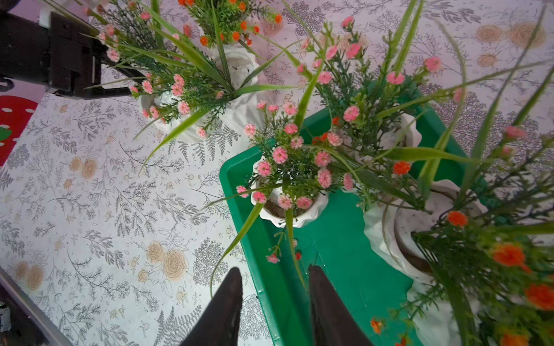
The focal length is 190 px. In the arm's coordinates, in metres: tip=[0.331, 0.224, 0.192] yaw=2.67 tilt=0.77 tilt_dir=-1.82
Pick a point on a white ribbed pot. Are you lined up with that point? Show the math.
White ribbed pot: at (278, 220)
Going straight down, the gripper lands at: (301, 248)
Gap right in the image ≈ -0.017 m
Gap up in the image ≈ 0.032 m
Image right, in the arm's axes = (cos(yaw), sin(yaw)) = (cos(2.67), sin(2.67)) = (-0.891, 0.454)
Image up, in the arm's axes = (-sin(yaw), cos(yaw)) = (-0.454, -0.891)
Move = gap right * image right + gap up * image up = -0.017 * (-0.891, 0.454) + 0.032 * (-0.454, -0.891) = (0.001, -0.036) m
New position = tip + move = (0.331, 0.224) + (0.001, -0.036) = (0.332, 0.188) m
Length of the move = sqrt(0.001^2 + (-0.036)^2) = 0.036 m
Lined up (within 0.02 m)? 0.036 >= 0.02, so no
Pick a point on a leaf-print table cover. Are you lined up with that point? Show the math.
Leaf-print table cover: at (112, 244)
Going straight down, the gripper lands at: (301, 248)
Gap right in the image ≈ -0.324 m
Gap up in the image ≈ -0.003 m
Image right, in the arm's axes = (cos(yaw), sin(yaw)) = (cos(2.67), sin(2.67)) = (-0.891, 0.454)
Image up, in the arm's axes = (-sin(yaw), cos(yaw)) = (-0.454, -0.891)
Move = gap right * image right + gap up * image up = -0.324 * (-0.891, 0.454) + (-0.003) * (-0.454, -0.891) = (0.290, -0.144) m
New position = tip + move = (0.331, 0.224) + (0.290, -0.144) = (0.621, 0.080) m
Length of the move = sqrt(0.290^2 + (-0.144)^2) = 0.324 m
Lined up (within 0.02 m)? 0.324 >= 0.02, so no
